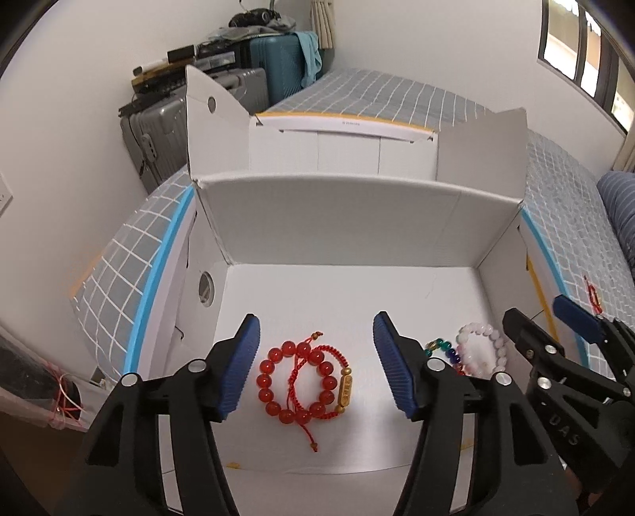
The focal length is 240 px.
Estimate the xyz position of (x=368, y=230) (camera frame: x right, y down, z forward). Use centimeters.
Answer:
(5.2, -3.0, 23.5)

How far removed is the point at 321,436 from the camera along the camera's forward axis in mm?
175

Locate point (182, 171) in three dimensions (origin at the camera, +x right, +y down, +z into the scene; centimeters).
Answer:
(-26.2, -17.5, 40.6)

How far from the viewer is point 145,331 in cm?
11.5

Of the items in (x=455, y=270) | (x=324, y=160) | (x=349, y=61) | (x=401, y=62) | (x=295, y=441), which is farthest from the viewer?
(x=349, y=61)

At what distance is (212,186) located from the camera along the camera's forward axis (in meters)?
0.188

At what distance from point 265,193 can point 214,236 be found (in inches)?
3.09

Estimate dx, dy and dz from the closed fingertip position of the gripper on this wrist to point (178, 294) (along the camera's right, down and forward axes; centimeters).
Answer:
(-10.1, -1.0, 2.8)

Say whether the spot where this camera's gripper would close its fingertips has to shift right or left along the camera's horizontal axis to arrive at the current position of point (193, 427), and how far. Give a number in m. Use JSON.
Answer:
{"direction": "left", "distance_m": 0.033}

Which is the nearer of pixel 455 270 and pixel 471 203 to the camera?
pixel 471 203

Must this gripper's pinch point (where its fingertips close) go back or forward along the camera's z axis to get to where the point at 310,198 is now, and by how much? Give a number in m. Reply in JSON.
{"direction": "forward", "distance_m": 0.073}

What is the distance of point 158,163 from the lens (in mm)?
513

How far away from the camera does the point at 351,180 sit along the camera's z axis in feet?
0.620

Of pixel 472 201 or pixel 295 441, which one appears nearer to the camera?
pixel 295 441

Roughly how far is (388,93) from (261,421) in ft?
3.442

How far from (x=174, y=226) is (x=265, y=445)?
0.651 ft

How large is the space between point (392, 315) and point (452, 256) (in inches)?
4.31

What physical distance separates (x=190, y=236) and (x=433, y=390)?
192mm

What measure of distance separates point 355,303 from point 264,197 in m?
0.142

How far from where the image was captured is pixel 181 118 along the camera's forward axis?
0.446 meters

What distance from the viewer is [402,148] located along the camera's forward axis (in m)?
0.388

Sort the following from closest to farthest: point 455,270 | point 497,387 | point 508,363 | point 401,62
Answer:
point 497,387 → point 508,363 → point 455,270 → point 401,62

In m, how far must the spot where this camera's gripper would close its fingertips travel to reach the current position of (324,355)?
0.098

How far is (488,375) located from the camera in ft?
0.643

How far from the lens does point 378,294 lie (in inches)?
10.31

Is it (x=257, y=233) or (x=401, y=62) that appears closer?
(x=257, y=233)

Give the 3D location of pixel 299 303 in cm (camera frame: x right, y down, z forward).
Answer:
(-1.7, 4.4, 25.4)
